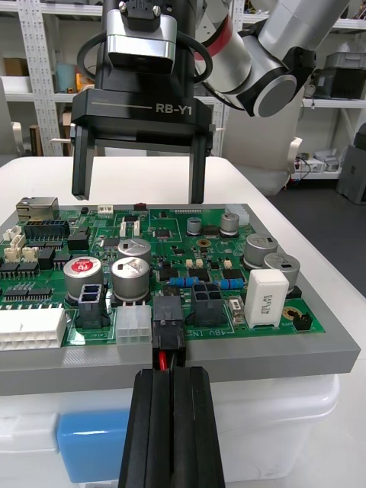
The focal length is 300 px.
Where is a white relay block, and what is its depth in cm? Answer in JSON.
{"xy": [263, 296], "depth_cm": 12.4}
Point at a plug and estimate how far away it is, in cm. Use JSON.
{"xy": [168, 321], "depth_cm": 11.7}
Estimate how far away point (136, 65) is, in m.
0.194
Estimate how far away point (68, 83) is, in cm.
258.4
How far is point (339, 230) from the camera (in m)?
2.492
